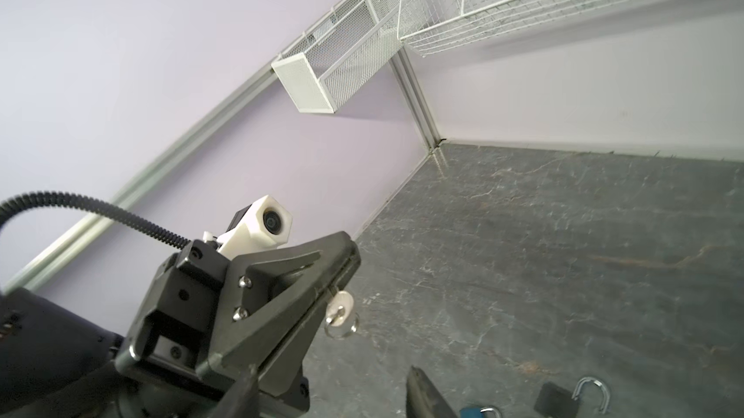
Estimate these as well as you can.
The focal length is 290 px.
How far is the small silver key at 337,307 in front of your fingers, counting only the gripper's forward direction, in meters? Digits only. 0.040
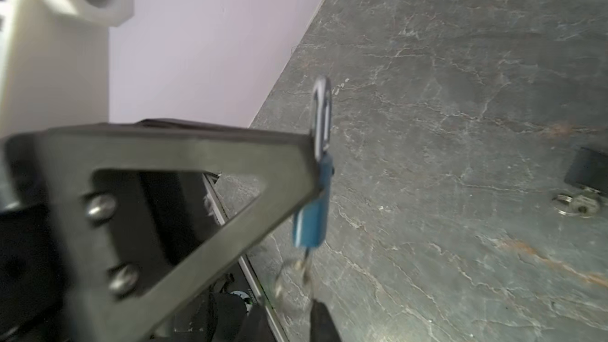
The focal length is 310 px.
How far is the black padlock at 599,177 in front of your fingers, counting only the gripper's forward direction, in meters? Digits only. 0.130
